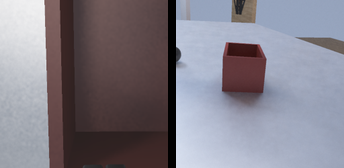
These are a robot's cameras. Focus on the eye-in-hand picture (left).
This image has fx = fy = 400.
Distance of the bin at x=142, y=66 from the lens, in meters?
around 0.241 m
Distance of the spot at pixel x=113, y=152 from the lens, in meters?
around 0.216 m
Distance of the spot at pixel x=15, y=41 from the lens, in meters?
around 0.245 m
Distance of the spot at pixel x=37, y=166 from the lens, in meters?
around 0.261 m
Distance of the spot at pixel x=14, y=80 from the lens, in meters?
around 0.250 m
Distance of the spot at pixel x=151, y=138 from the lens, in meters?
around 0.235 m
